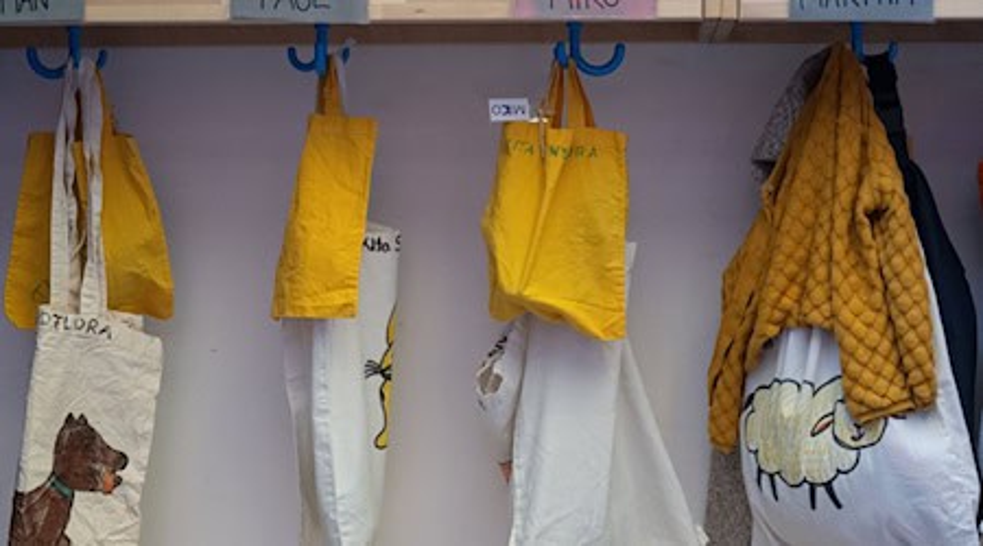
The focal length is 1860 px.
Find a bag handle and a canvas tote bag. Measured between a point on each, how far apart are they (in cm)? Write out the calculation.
Bag handle: at (95, 191), depth: about 231.7 cm
Canvas tote bag: at (560, 217), depth: about 228.2 cm
Gap across the image: about 57.9 cm
Depth gap = 231.7 - 228.2 = 3.5 cm
Straight-line distance = sqrt(gap across the image^2 + depth gap^2) = sqrt(57.9^2 + 3.5^2) = 58.0 cm
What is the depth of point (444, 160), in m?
2.502
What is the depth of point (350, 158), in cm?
232.6
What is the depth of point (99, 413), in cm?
232.6
